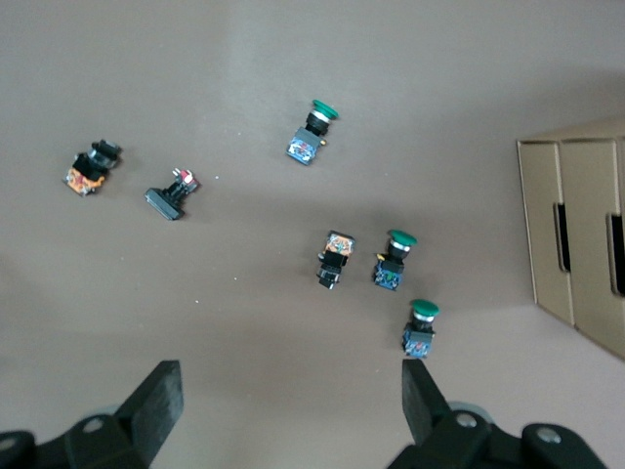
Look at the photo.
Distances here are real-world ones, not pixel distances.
distance from the spot at 243,447 to the spot at 309,306 is roughly 27 cm
The segment joining the spot at 381,173 and the spot at 570,247 has a length of 24 cm.
Relative to the camera, the spot at 243,447 sits at a depth of 61 cm.
The depth of the spot at 309,306 is 55 cm.
Comparing the spot at 570,247 and the spot at 462,443, the more distant object is the spot at 570,247.
